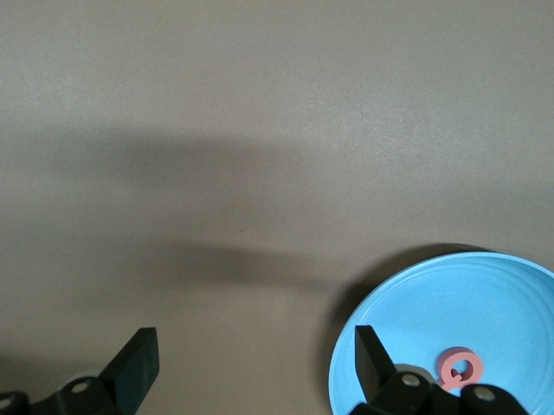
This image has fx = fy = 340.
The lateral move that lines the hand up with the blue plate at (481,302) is 16 cm right.
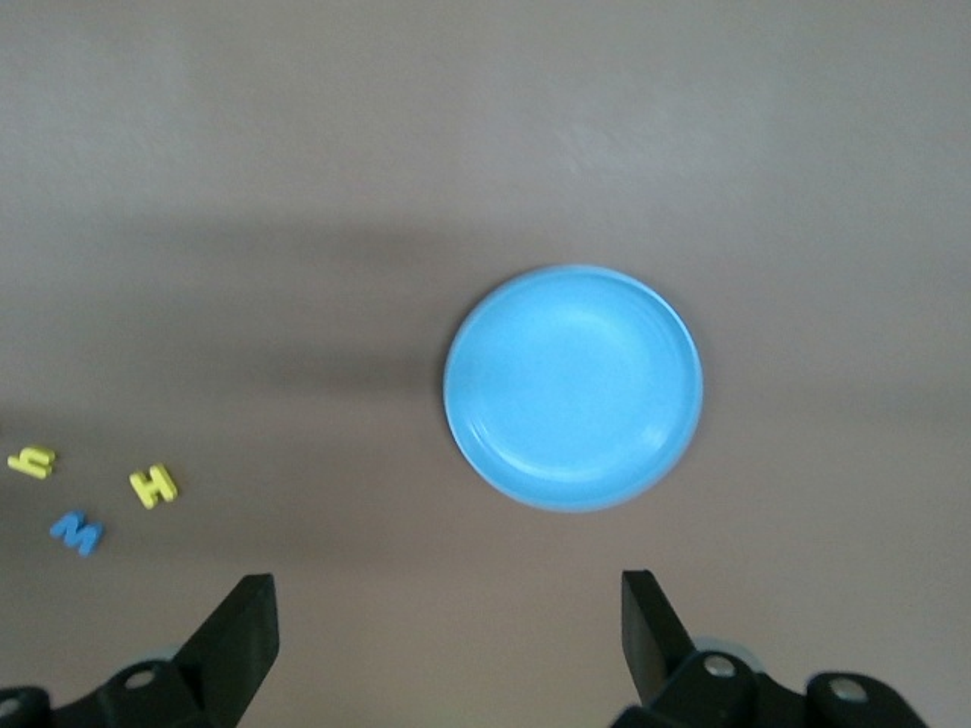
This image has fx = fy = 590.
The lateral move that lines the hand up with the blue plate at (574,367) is 8 cm right.
